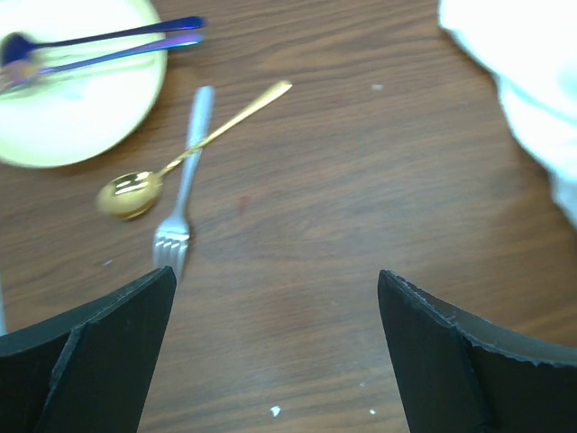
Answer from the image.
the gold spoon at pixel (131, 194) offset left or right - 0.134 meters to the left.
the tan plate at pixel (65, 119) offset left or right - 0.208 meters to the left.
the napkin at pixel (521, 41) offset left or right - 0.248 meters to the right.
